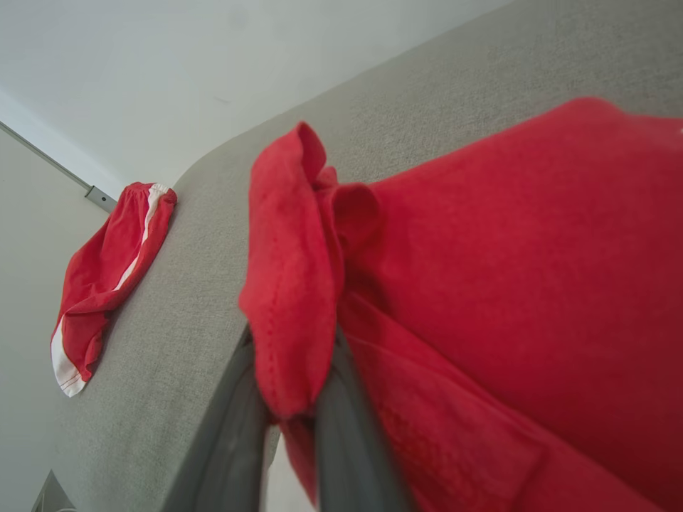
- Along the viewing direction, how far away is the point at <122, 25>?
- ~0.543 m.
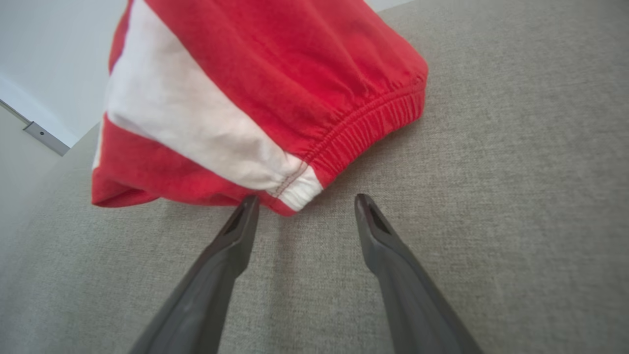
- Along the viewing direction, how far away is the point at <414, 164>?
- ~0.120 m.
